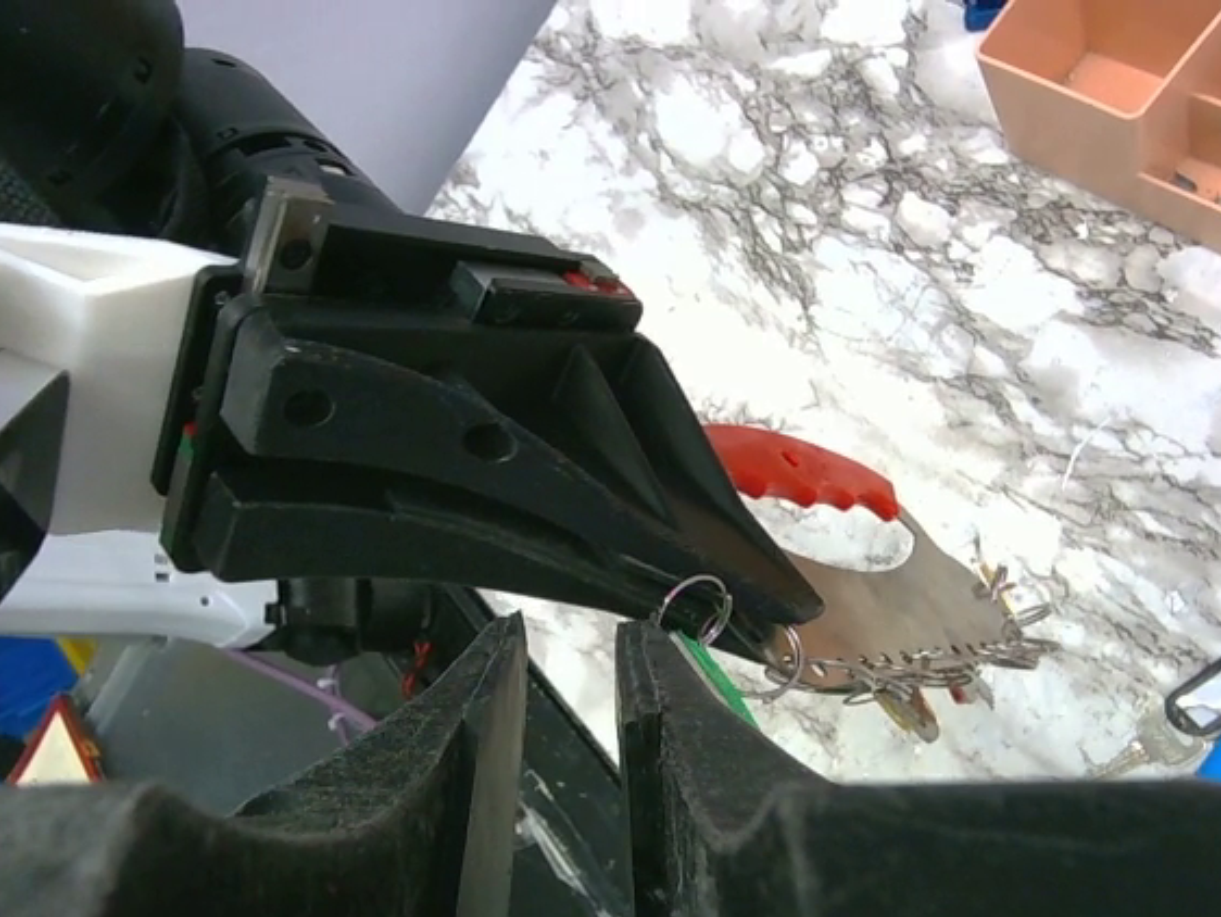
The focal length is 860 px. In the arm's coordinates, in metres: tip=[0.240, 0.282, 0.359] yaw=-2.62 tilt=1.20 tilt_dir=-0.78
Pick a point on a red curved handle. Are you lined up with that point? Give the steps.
Red curved handle: pixel (768, 461)
Where the gripper would land, going straight down: (970, 693)
Gap right in the picture ≈ -0.003 m
Gap up in the picture ≈ 0.058 m
Picture right, in the arm's axes = (cos(yaw), sin(yaw)) = (cos(-2.62), sin(-2.62)) = (-0.867, -0.498)
Picture up, in the arm's axes = (-sin(yaw), cos(yaw)) = (0.498, -0.867)
Move = gap right × picture right + gap up × picture up = -0.003 × (-0.867, -0.498) + 0.058 × (0.498, -0.867) = (0.031, -0.049) m
Target = tip + move = (0.240, 0.282) + (0.031, -0.049) = (0.271, 0.233) m
Distance to move = √(0.031² + (-0.049)²) = 0.058 m
Lined up (within 0.02 m)? 0.058 ≥ 0.02, so no
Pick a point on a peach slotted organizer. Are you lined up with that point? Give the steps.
Peach slotted organizer: pixel (1159, 103)
Where the gripper would land, going straight down: (970, 693)
Gap right in the picture ≈ 0.116 m
Gap up in the picture ≈ 0.231 m
Picture right, in the arm's axes = (cos(yaw), sin(yaw)) = (cos(-2.62), sin(-2.62)) = (-0.867, -0.498)
Picture up, in the arm's axes = (-sin(yaw), cos(yaw)) = (0.498, -0.867)
Move = gap right × picture right + gap up × picture up = 0.116 × (-0.867, -0.498) + 0.231 × (0.498, -0.867) = (0.014, -0.258) m
Target = tip + move = (0.240, 0.282) + (0.014, -0.258) = (0.254, 0.024) m
Distance to move = √(0.014² + (-0.258)²) = 0.258 m
Lined up (within 0.02 m)? 0.258 ≥ 0.02, so no
